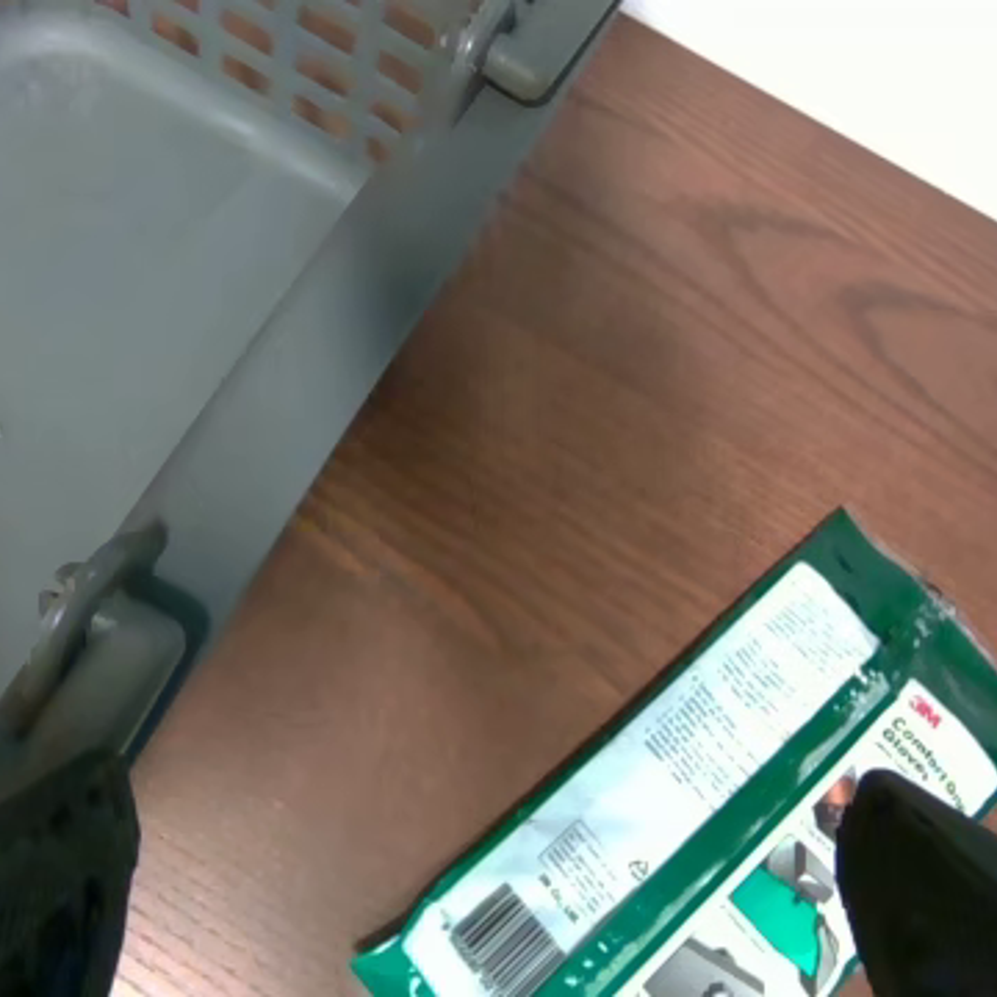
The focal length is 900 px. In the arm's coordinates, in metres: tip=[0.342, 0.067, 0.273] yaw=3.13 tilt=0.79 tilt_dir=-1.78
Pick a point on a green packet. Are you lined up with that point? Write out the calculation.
Green packet: at (643, 887)
Going straight down, the gripper lands at: (330, 797)
Offset right in the picture ~ 0.123 m
Offset up in the picture ~ -0.034 m
Picture right, in the arm's axes = (cos(yaw), sin(yaw)) = (cos(3.13), sin(3.13)) = (-1.000, 0.012)
Picture up, in the arm's axes = (-sin(yaw), cos(yaw)) = (-0.012, -1.000)
Move = offset right * picture right + offset up * picture up = 0.123 * (-1.000, 0.012) + (-0.034) * (-0.012, -1.000) = (-0.123, 0.035) m
Target = tip + move = (0.342, 0.067) + (-0.123, 0.035) = (0.219, 0.102) m
Distance to move = sqrt((-0.123)**2 + 0.035**2) = 0.128 m
Lined up (within 0.02 m)? 0.128 >= 0.02, so no
